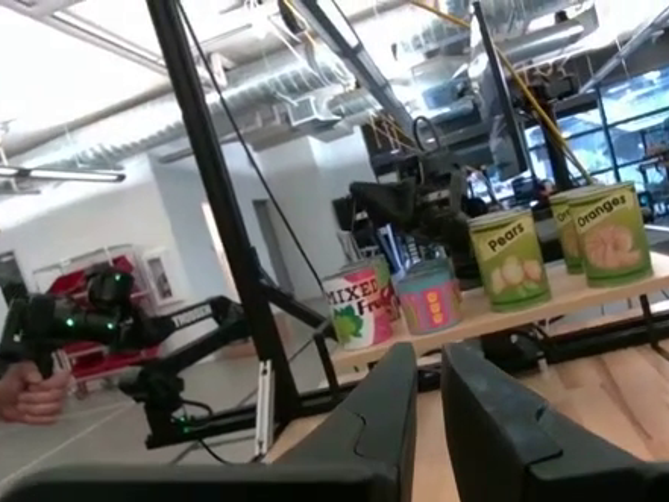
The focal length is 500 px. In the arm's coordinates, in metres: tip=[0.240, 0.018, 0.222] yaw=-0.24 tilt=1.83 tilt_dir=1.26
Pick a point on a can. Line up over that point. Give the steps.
Can: at (505, 244)
Going straight down, the gripper lands: below the image
Gap right in the image: about 0.116 m
Gap up in the image: about 0.406 m
Image right, in the arm's axes = (cos(yaw), sin(yaw)) = (cos(-0.24), sin(-0.24)) = (0.971, -0.238)
Image up, in the arm's axes = (-sin(yaw), cos(yaw)) = (0.238, 0.971)
Move = gap right * image right + gap up * image up = 0.116 * (0.971, -0.238) + 0.406 * (0.238, 0.971) = (0.209, 0.367) m
New position = tip + move = (0.240, 0.018) + (0.209, 0.367) = (0.449, 0.385) m
Length of the move = sqrt(0.209^2 + 0.367^2) = 0.422 m
Lined up to begin with (within 0.02 m)? 0.422 >= 0.02, so no
